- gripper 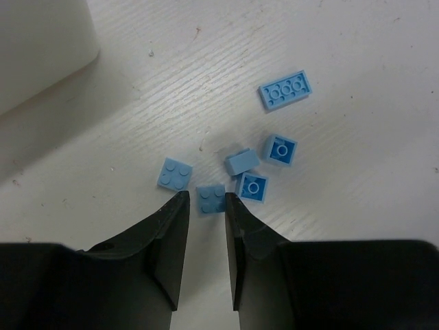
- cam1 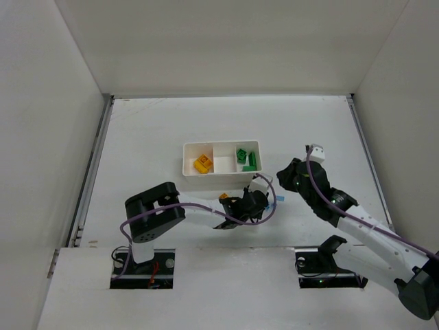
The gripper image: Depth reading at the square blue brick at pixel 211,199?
15.7 centimetres
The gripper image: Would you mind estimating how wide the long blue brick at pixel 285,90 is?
1.7 centimetres
